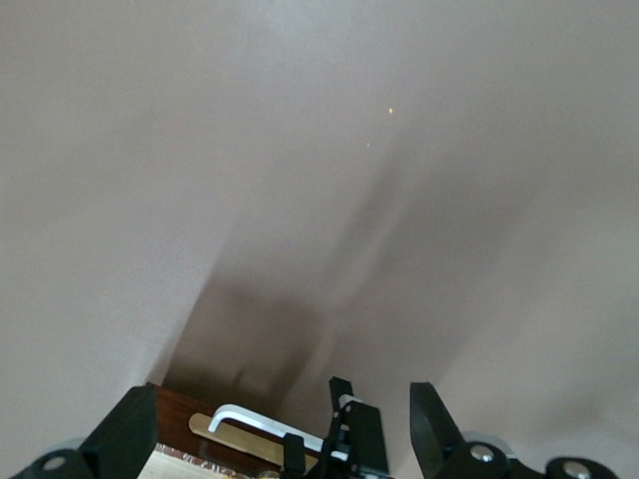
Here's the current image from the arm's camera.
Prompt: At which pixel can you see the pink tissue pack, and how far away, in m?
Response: Not found.

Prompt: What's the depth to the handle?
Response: 0.446 m.

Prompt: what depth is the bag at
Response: Bag not found.

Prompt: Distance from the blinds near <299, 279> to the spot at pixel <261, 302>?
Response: No blinds in view.

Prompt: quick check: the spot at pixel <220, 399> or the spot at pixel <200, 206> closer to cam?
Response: The spot at pixel <200, 206>.

